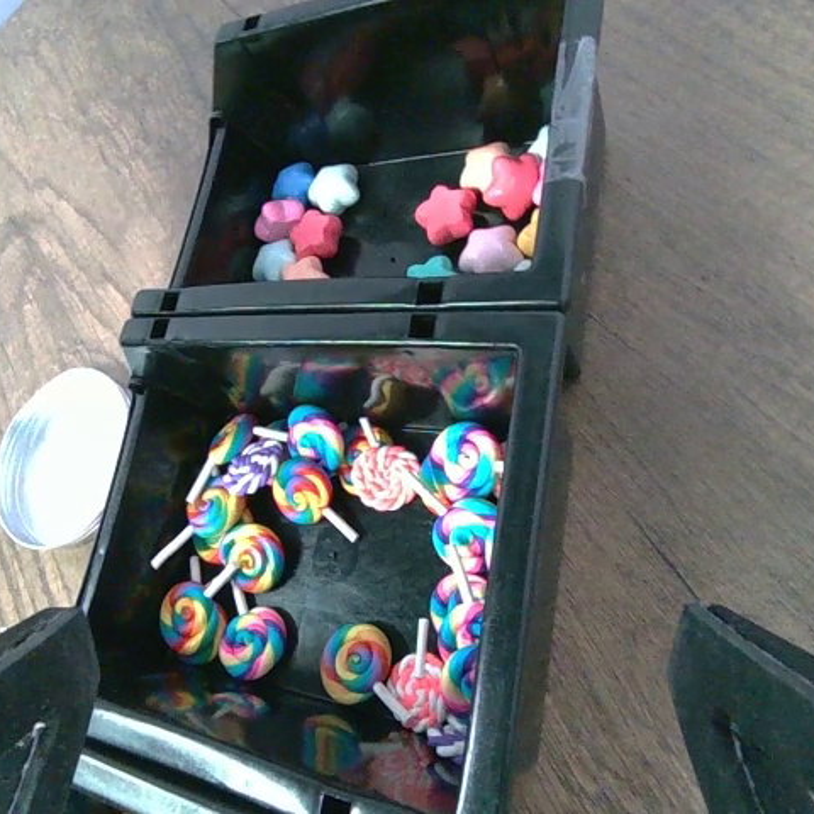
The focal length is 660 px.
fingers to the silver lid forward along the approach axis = 212 mm
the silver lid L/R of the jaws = left
